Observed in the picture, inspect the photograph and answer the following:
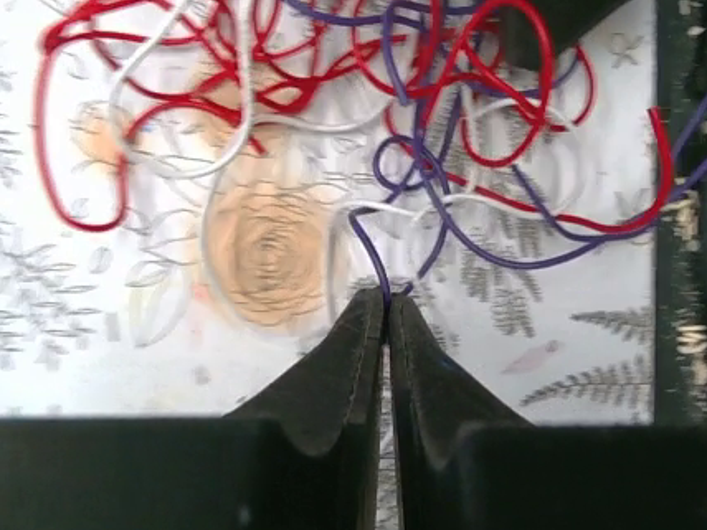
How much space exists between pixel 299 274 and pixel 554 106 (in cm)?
8.5

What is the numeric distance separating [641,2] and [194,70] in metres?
0.125

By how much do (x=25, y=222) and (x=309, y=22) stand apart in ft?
0.318

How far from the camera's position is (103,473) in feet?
0.110

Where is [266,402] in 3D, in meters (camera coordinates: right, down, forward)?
(-0.011, 0.018, 0.086)

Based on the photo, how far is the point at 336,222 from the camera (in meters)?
0.181

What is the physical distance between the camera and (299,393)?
8.8 centimetres

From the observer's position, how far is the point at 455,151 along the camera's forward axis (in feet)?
0.580

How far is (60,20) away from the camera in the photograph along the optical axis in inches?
7.09

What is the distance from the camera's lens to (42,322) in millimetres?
188

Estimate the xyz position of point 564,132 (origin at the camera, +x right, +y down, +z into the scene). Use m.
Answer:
(0.058, -0.037, 0.175)

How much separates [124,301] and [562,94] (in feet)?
0.443

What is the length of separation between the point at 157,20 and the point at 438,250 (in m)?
0.100

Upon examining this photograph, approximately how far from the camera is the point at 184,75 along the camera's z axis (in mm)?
179

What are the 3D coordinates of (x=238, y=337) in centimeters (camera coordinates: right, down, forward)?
(-3.2, 2.0, 18.5)

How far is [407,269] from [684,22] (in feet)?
0.353

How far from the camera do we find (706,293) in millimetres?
186

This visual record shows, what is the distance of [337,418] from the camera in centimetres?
7.8
